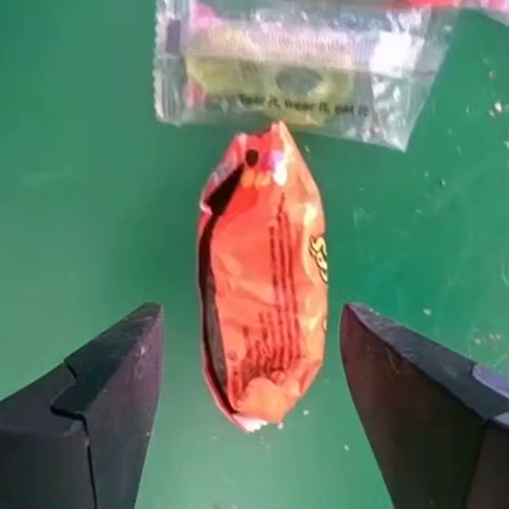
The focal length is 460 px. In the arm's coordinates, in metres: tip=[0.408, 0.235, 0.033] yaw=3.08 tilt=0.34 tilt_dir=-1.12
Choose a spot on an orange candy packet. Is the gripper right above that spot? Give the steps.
Orange candy packet: pixel (265, 266)
Where the gripper would land: (267, 318)
Offset right in the image ≈ -0.001 m
Offset up in the image ≈ 0.014 m
Image right, in the arm's axes = (cos(yaw), sin(yaw)) = (cos(3.08), sin(3.08)) = (-0.998, 0.062)
Image up, in the arm's axes = (-sin(yaw), cos(yaw)) = (-0.062, -0.998)
Move = offset right × image right + offset up × image up = -0.001 × (-0.998, 0.062) + 0.014 × (-0.062, -0.998) = (0.000, -0.014) m
Goal = tip + move = (0.408, 0.235) + (0.000, -0.014) = (0.408, 0.221) m
Distance to move = √(0.000² + (-0.014)²) = 0.014 m
Lined up (within 0.02 m)? 0.014 < 0.02, so yes
